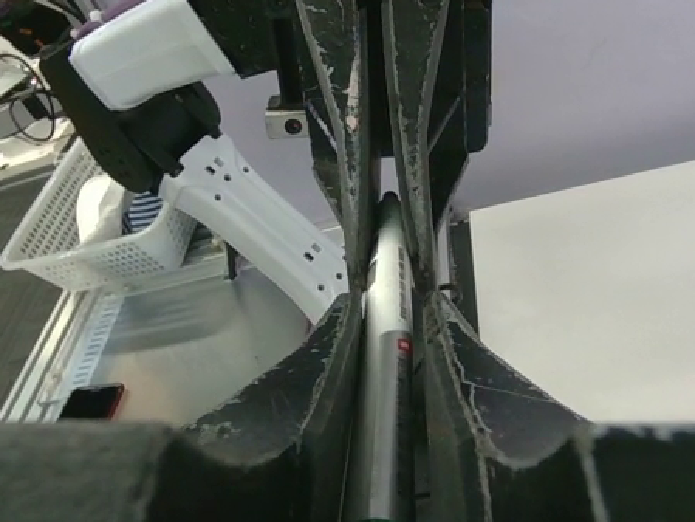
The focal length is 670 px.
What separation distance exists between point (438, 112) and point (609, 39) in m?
0.603

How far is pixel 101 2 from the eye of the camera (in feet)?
2.375

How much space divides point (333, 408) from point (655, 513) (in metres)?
0.061

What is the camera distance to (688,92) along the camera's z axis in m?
0.747

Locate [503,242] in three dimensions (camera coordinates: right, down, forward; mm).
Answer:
(185, -22, 777)

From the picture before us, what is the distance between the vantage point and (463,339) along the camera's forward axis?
0.361 feet

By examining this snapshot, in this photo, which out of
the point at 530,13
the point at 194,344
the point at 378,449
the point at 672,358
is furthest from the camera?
the point at 194,344

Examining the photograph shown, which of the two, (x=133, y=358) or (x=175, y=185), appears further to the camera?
(x=133, y=358)

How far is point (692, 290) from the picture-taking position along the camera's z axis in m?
0.633

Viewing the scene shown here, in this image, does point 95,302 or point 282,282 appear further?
point 95,302

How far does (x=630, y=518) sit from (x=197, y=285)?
930 millimetres

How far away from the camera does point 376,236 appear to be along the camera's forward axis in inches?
6.69

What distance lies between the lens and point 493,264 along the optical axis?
760mm

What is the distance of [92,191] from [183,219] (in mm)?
187

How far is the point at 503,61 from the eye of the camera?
740 millimetres

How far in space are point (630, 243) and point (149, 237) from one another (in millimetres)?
596

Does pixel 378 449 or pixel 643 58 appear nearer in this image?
pixel 378 449

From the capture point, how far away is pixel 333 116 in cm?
17.9

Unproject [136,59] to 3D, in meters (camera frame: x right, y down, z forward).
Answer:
(-0.134, -0.130, 0.435)

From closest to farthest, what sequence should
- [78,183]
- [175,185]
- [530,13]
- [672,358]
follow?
[175,185]
[672,358]
[530,13]
[78,183]

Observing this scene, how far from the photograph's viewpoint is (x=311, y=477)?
68mm

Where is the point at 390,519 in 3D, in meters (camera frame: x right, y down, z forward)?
(0.006, 0.035, 0.092)

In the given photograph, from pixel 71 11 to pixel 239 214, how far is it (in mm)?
344
